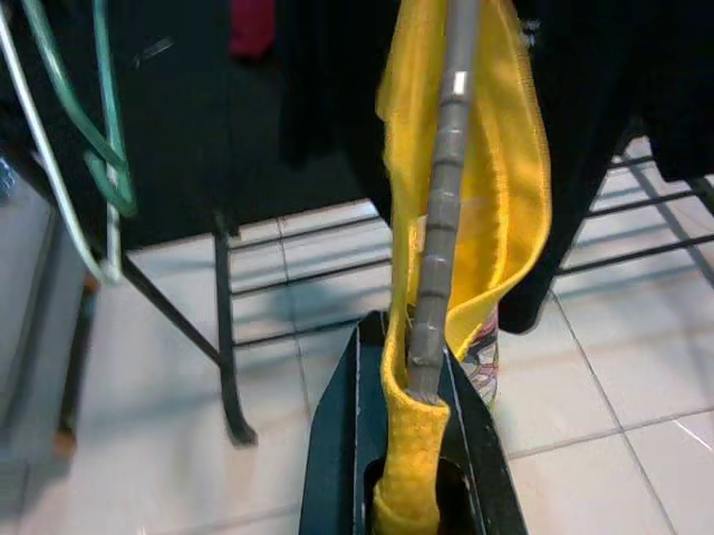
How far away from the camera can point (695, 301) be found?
0.916m

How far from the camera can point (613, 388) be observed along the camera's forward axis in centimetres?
85.1

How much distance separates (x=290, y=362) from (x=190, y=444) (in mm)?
243

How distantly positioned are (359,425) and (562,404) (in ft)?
2.946

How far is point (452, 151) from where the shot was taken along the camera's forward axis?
67 mm

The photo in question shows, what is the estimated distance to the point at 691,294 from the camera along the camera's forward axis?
92.5 centimetres

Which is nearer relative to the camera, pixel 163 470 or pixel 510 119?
pixel 510 119

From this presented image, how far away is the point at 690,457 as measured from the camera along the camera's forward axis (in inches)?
30.77

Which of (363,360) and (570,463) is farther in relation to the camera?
(570,463)

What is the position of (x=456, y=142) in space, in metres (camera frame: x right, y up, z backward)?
(0.015, 0.018, -0.068)

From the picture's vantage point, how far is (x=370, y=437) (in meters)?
0.067

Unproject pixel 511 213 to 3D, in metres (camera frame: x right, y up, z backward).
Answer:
(0.045, 0.015, -0.134)

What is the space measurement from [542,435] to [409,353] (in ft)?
2.881

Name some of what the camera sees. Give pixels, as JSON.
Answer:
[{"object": "grey hanger", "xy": [437, 223]}]

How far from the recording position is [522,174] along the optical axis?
132 mm

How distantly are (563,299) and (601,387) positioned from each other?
0.618ft

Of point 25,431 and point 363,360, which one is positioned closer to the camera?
point 363,360

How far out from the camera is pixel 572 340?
2.961 ft
